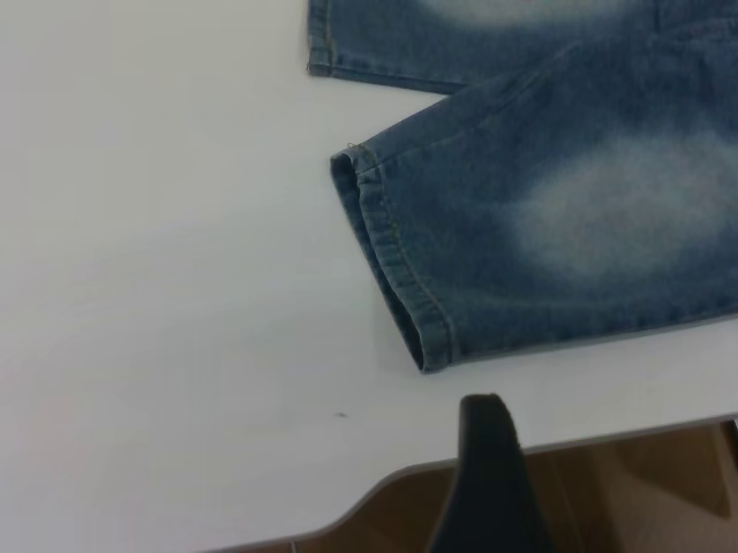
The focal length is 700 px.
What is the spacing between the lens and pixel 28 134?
1.659ft

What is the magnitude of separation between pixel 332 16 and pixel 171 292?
23.2 cm

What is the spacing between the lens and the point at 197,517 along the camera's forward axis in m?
0.367

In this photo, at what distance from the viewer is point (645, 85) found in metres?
0.454

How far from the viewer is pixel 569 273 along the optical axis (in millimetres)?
412

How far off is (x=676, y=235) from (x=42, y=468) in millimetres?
382

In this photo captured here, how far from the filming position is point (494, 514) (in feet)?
0.292

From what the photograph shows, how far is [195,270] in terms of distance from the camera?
44.4 centimetres

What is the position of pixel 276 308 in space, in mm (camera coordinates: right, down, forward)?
(-61, 14, 426)

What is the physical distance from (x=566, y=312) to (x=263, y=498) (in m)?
0.194

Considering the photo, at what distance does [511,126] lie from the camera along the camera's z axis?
0.453 m

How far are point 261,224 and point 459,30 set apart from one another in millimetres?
198

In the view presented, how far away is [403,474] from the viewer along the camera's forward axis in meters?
0.370

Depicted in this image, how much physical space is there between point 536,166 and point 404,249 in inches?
4.01

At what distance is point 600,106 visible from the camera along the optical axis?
0.453 meters

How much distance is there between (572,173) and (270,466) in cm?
25.3

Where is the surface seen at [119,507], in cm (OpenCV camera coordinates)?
(-13.5, 11.7, 37.3)

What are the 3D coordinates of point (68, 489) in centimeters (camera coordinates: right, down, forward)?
(-16.4, 10.9, 37.8)
